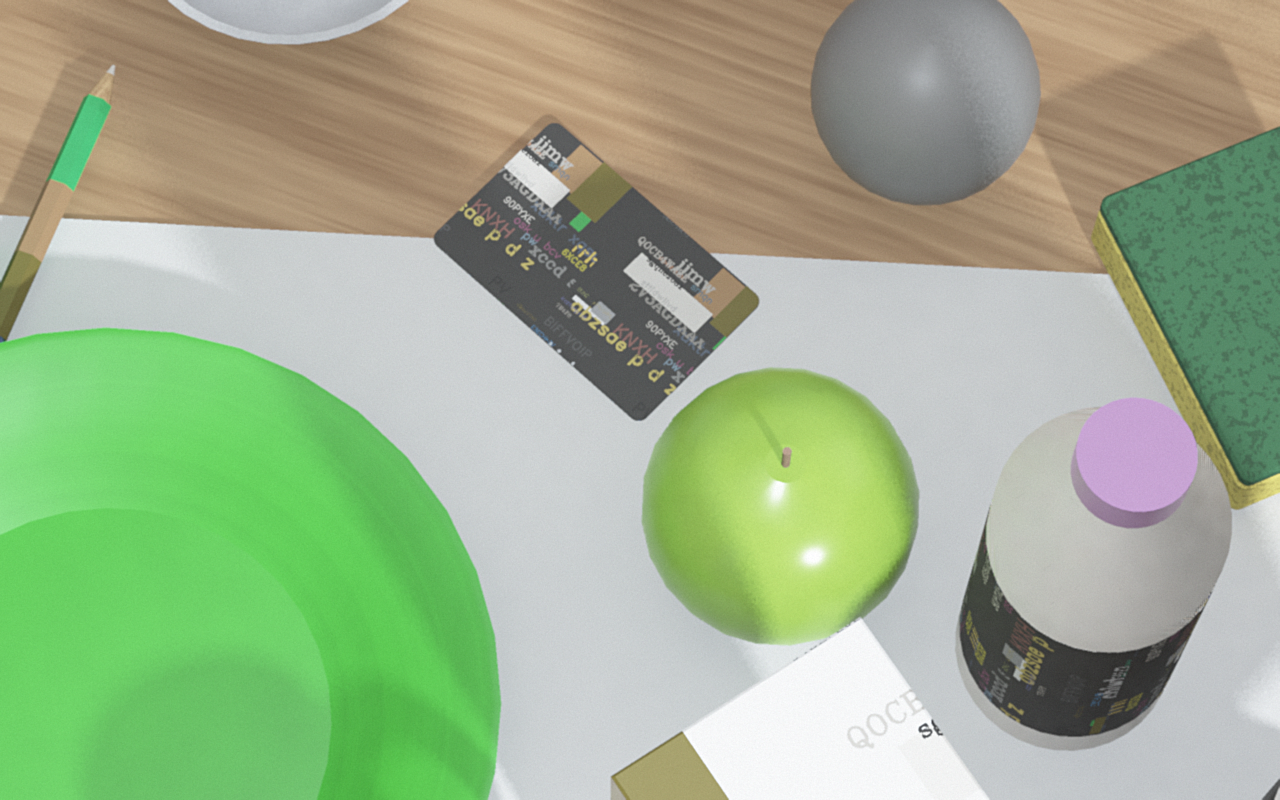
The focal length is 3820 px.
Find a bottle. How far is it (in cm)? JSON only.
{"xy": [1091, 574], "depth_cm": 96.9}
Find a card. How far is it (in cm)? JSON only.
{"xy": [596, 271], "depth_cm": 113.6}
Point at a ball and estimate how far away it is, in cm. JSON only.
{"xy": [925, 96], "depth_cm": 109.0}
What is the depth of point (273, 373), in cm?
110.1
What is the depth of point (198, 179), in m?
1.149
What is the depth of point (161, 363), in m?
1.104
